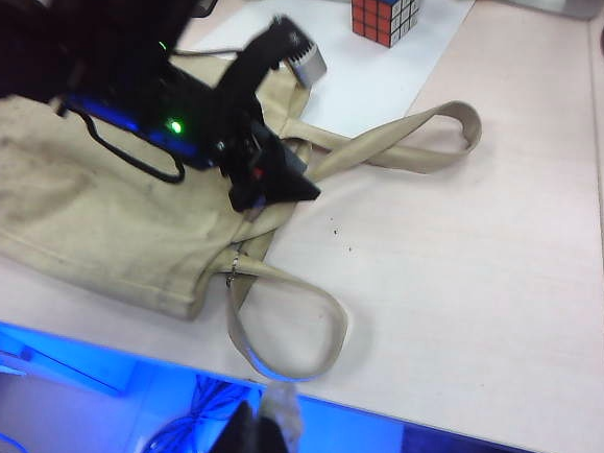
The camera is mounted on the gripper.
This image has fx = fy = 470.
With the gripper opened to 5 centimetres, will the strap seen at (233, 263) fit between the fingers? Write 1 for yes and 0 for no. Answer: 0
